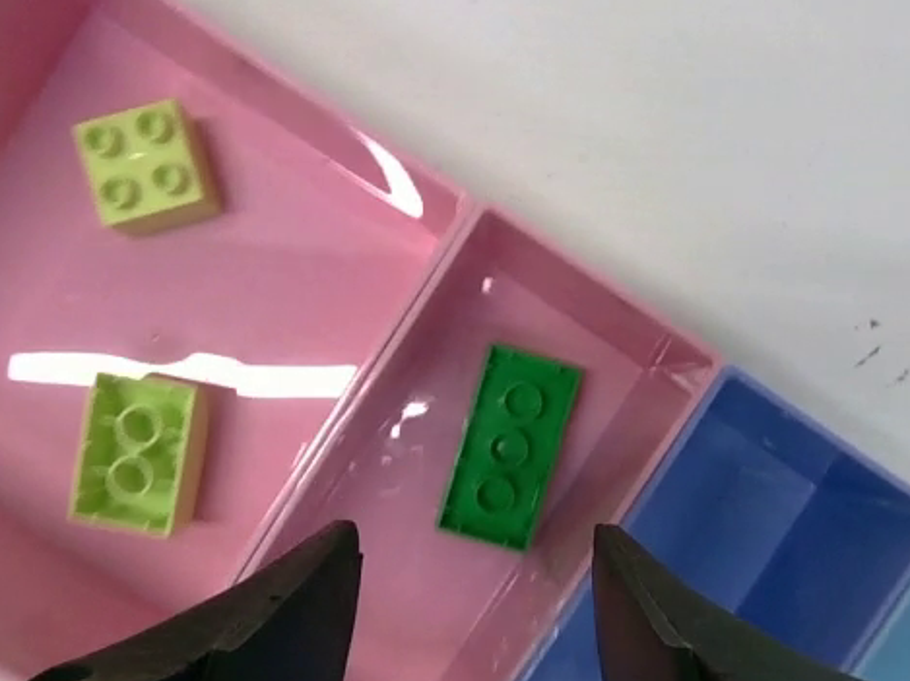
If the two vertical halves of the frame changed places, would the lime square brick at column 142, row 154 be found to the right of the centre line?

Yes.

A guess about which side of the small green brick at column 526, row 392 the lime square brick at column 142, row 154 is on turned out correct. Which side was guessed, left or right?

Left.

